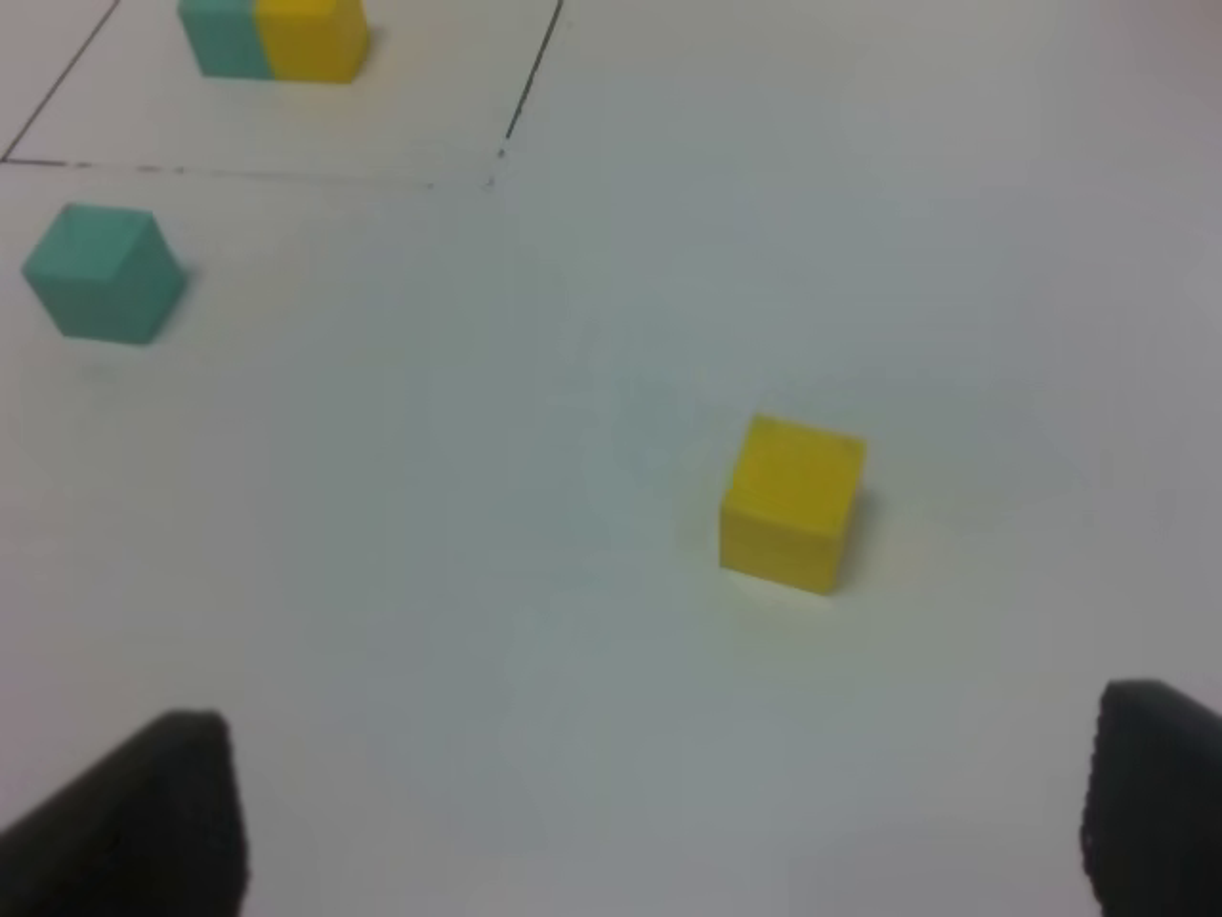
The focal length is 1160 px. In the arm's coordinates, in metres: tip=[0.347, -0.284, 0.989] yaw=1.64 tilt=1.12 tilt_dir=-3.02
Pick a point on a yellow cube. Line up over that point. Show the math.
Yellow cube: at (793, 501)
Going straight down, the gripper lands: below the picture
Offset right in the picture ≈ 0.043 m
Offset up in the picture ≈ 0.176 m
Picture right, in the arm's axes = (cos(yaw), sin(yaw)) = (cos(1.64), sin(1.64)) = (-0.069, 0.998)
Picture up, in the arm's axes = (-sin(yaw), cos(yaw)) = (-0.998, -0.069)
Move = offset right * picture right + offset up * picture up = 0.043 * (-0.069, 0.998) + 0.176 * (-0.998, -0.069) = (-0.179, 0.031) m
Goal = tip + move = (0.347, -0.284) + (-0.179, 0.031) = (0.168, -0.253) m
Distance to move = sqrt((-0.179)^2 + 0.031^2) = 0.182 m
Lined up already (within 0.02 m)? 0.182 >= 0.02, so no
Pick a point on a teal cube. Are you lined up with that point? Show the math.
Teal cube: at (105, 274)
Going straight down, the gripper lands: below the picture
Offset right in the picture ≈ -0.208 m
Offset up in the picture ≈ 0.301 m
Picture right, in the arm's axes = (cos(yaw), sin(yaw)) = (cos(1.64), sin(1.64)) = (-0.069, 0.998)
Picture up, in the arm's axes = (-sin(yaw), cos(yaw)) = (-0.998, -0.069)
Move = offset right * picture right + offset up * picture up = -0.208 * (-0.069, 0.998) + 0.301 * (-0.998, -0.069) = (-0.286, -0.228) m
Goal = tip + move = (0.347, -0.284) + (-0.286, -0.228) = (0.061, -0.512) m
Distance to move = sqrt((-0.286)^2 + (-0.228)^2) = 0.366 m
Lined up (within 0.02 m)? 0.366 >= 0.02, so no
